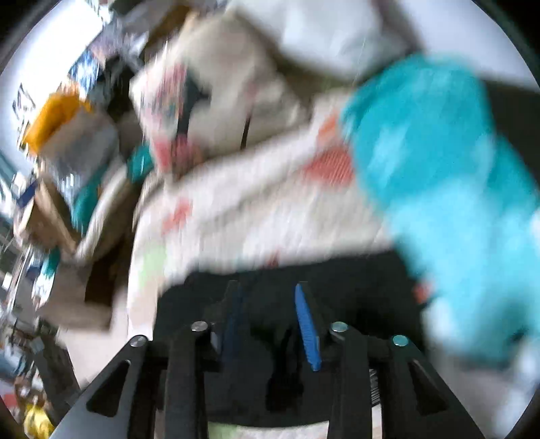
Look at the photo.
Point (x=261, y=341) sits 19.1 cm from the camera.
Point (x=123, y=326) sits 85.1 cm from the camera.
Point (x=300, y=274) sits 22.8 cm from the camera.
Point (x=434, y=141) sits 11.7 cm from the camera.
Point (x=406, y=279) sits 15.7 cm from the camera.
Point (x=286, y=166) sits 30.3 cm from the camera.
